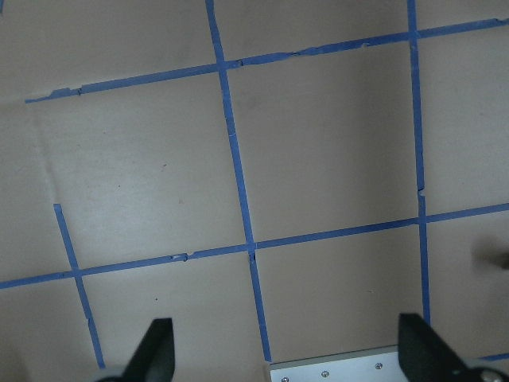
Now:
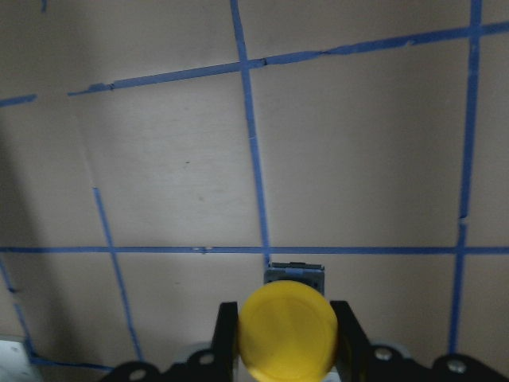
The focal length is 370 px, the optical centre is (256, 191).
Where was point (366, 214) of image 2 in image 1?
[341, 197]
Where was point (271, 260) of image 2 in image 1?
[256, 257]
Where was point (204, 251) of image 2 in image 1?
[186, 257]
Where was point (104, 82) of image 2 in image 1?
[70, 87]
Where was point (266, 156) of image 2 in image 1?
[245, 152]
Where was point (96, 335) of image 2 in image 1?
[55, 381]
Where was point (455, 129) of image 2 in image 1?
[407, 113]
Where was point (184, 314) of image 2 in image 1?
hidden
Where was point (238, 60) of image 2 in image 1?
[215, 61]
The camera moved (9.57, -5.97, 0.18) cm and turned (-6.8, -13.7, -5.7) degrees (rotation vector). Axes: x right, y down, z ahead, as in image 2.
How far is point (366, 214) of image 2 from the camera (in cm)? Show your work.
Same point in image 1: (341, 197)
Lens distortion: small
With the camera's turn undone = (341, 197) rotated by (6.8, 13.7, 5.7) degrees = (443, 165)
Parallax in x = 443 - 366 = 77 px
Pixels from centre = 443 - 256 = 187 px
Depth = (focal length * move right - pixels from centre * move ahead) / parallax = (370 * 9.57 - 187 * 0.18) / 77 = (3540.9 - 33.66) / 77 = 3507.24 / 77 = 45.5 cm
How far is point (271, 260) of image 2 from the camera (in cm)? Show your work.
Same point in image 1: (256, 257)
Lens distortion: small
With the camera's turn undone = (256, 257) rotated by (6.8, 13.7, 5.7) degrees = (341, 218)
Parallax in x = 341 - 271 = 70 px
Pixels from centre = 341 - 256 = 85 px
Depth = (focal length * move right - pixels from centre * move ahead) / parallax = (370 * 9.57 - 85 * 0.18) / 70 = (3540.9 - 15.3) / 70 = 3525.6 / 70 = 50.4 cm
